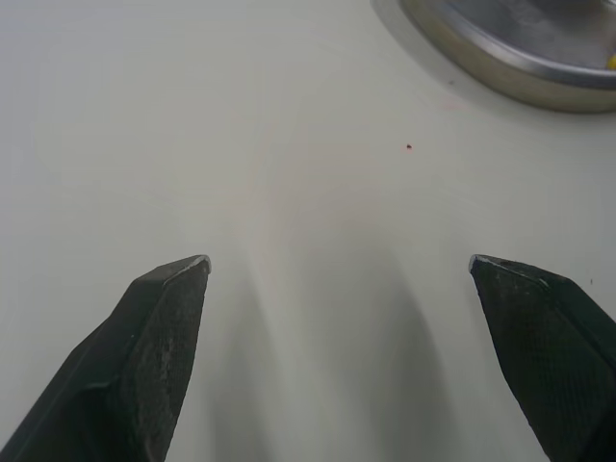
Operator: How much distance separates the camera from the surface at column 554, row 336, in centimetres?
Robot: 7
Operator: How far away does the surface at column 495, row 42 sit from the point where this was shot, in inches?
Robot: 7
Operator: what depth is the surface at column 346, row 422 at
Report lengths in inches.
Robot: 4
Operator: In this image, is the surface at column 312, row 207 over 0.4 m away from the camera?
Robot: No.
